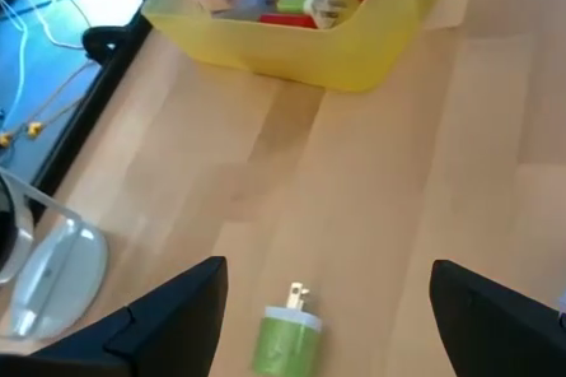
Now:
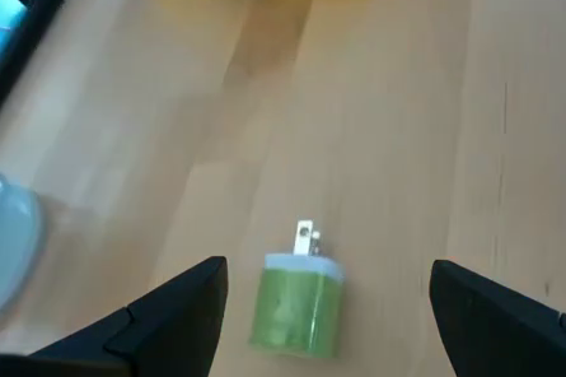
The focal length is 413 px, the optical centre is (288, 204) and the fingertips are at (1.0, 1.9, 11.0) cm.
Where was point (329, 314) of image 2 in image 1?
[308, 355]
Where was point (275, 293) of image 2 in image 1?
[270, 336]
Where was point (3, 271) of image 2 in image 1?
[77, 293]
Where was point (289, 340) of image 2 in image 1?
[278, 371]
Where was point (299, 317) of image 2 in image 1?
[286, 355]
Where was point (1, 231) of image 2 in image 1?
[77, 260]
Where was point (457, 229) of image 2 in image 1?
[407, 298]
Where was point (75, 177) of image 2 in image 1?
[134, 220]
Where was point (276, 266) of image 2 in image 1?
[272, 316]
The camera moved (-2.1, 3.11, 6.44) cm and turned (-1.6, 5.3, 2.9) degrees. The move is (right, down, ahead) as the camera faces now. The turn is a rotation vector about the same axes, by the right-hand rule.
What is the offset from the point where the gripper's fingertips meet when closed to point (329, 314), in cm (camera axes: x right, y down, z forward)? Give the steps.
In image 1: (308, 355)
Lens distortion: small
With the camera's turn undone = (308, 355) rotated by (1.6, -5.3, -2.9) degrees = (277, 342)
Parallax in x = 277 - 329 = -52 px
Pixels from centre = 277 - 288 = -11 px
Depth = (focal length * move right - pixels from centre * move ahead) / parallax = (413 * (-2.1) - (-11) * 6.44) / (-52) = (-867.3 - (-70.84)) / (-52) = -796.46 / (-52) = 15.3 cm
Right of the camera = (x - centre x) * depth / focal length = (329 - 288) * 15.3 / 413 = 1.5 cm
Down from the camera = (y - centre y) * depth / focal length = (314 - 204) * 15.3 / 413 = 4.1 cm
Offset = (right, down, depth) - fingertips = (1.5, 4.1, 15.3) - (1.0, 1.9, 11.0) = (0.5, 2.2, 4.3) cm
If I closed now, would that point be between the fingertips? no
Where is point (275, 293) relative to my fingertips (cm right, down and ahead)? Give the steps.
In image 1: (270, 336)
Lens distortion: small
With the camera's turn undone = (270, 336) rotated by (1.6, -5.3, -2.9) degrees = (238, 326)
Parallax in x = 238 - 275 = -37 px
Pixels from centre = 238 - 288 = -50 px
Depth = (focal length * move right - pixels from centre * move ahead) / parallax = (413 * (-2.1) - (-50) * 6.44) / (-37) = (-867.3 - (-322)) / (-37) = -545.3 / (-37) = 14.7 cm
Right of the camera = (x - centre x) * depth / focal length = (275 - 288) * 14.7 / 413 = -0.5 cm
Down from the camera = (y - centre y) * depth / focal length = (293 - 204) * 14.7 / 413 = 3.2 cm
Offset = (right, down, depth) - fingertips = (-0.5, 3.2, 14.7) - (1.0, 1.9, 11.0) = (-1.5, 1.3, 3.7) cm
If I closed now, would that point be between the fingertips? no
